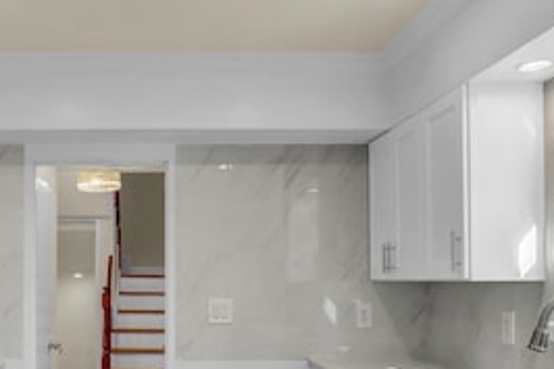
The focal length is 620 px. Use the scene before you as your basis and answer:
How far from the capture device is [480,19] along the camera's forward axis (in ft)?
8.63

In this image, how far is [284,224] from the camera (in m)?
3.68

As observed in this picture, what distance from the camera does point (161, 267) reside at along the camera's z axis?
26.3ft

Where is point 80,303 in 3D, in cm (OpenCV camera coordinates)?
(-232, 139, 688)

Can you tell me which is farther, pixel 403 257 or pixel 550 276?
pixel 403 257

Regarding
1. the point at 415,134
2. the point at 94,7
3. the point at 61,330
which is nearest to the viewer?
the point at 94,7

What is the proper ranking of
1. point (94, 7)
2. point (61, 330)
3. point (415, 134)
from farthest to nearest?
point (61, 330) → point (415, 134) → point (94, 7)

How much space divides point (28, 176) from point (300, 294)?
1.73 m

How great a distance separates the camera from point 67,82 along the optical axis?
318 centimetres

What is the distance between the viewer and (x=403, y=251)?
10.7ft

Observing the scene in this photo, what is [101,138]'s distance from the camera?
340cm

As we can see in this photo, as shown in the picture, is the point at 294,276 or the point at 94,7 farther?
the point at 294,276

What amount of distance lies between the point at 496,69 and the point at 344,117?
984 millimetres

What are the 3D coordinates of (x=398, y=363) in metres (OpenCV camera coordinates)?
(0.64, 0.99, 3.44)

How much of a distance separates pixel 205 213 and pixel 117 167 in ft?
1.91

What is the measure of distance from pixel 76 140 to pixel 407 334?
2.22 m

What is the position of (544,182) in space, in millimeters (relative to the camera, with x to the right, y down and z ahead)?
(1048, 12, 2741)

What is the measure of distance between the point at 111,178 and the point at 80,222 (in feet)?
2.55

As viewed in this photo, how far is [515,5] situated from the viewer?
7.84 feet

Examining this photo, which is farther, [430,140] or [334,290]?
[334,290]

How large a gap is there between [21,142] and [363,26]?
6.27 feet

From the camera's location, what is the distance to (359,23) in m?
3.04

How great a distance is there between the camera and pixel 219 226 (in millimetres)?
3611
